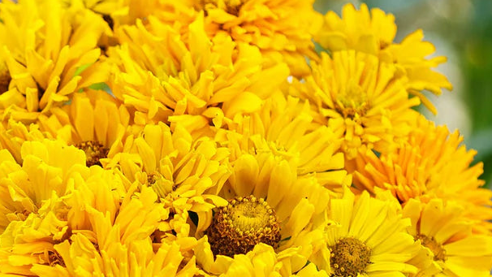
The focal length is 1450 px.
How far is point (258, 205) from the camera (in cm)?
63.2
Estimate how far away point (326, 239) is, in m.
0.625
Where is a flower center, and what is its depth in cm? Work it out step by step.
Position in the image: (243, 227)
Edges: (209, 237), (275, 217)
Apparent size = sqrt((275 - 209)^2 + (237 - 217)^2) = 69 px
Physical size ≈ 3.0 cm
Depth = focal length * physical size / apparent size = 1450 * 3.0 / 69 = 63.0 cm
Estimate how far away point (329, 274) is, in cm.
62.0
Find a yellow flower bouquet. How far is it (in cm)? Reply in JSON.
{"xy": [192, 265], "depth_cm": 60.7}
